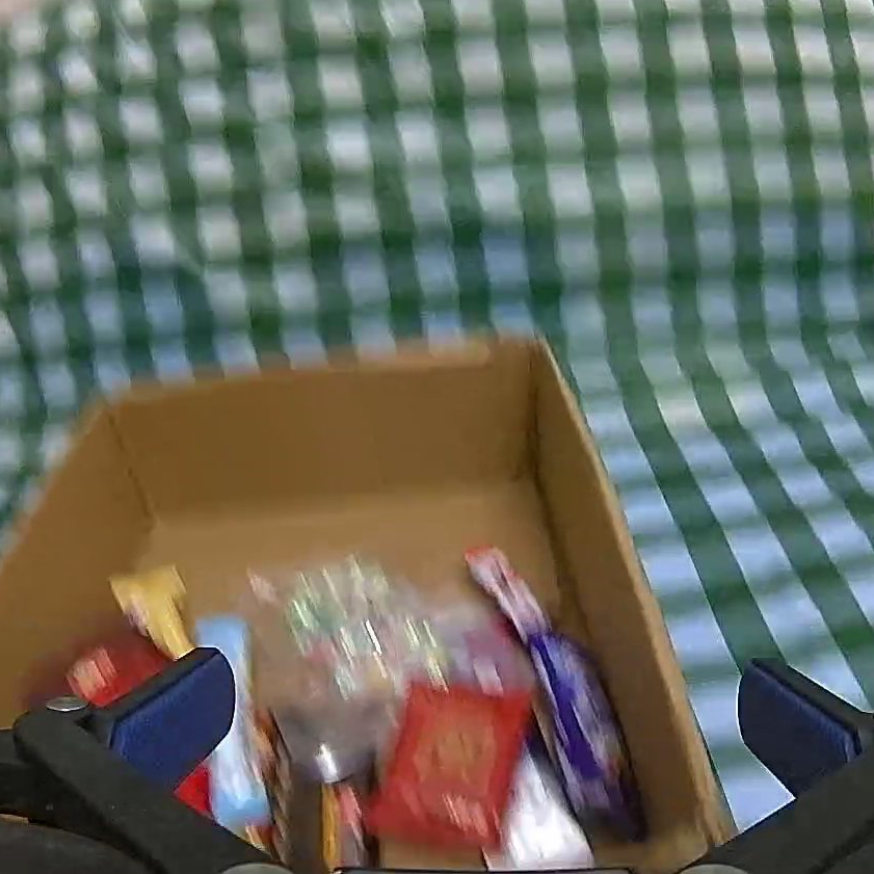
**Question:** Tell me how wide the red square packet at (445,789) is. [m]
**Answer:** 0.051 meters

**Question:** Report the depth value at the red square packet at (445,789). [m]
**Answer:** 0.292 meters

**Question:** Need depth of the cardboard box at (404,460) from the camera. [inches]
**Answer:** 19.5 inches

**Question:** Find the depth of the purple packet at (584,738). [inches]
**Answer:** 12.0 inches

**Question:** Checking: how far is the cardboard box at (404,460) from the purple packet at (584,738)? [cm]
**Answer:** 24.2 centimeters

